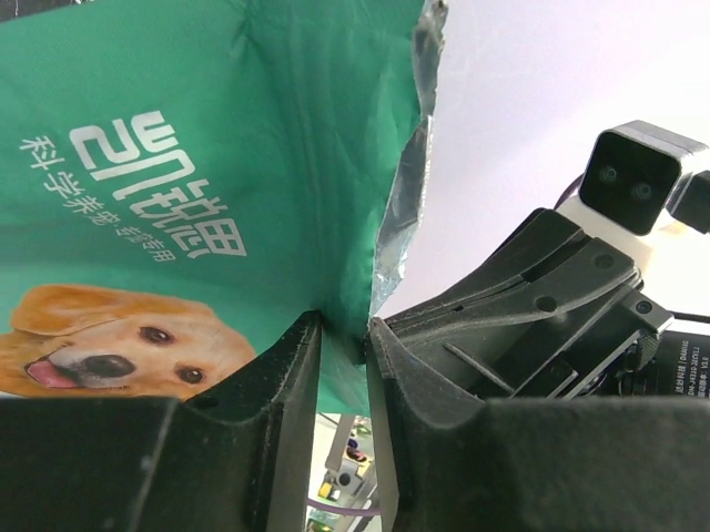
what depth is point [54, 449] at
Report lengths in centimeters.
approximately 3.1 cm
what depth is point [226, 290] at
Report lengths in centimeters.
approximately 16.9 cm
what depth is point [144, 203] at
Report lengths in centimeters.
approximately 12.5 cm
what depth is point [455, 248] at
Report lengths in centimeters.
approximately 70.3 cm
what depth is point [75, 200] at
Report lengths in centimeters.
approximately 12.3 cm
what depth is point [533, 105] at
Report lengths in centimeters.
approximately 57.9 cm
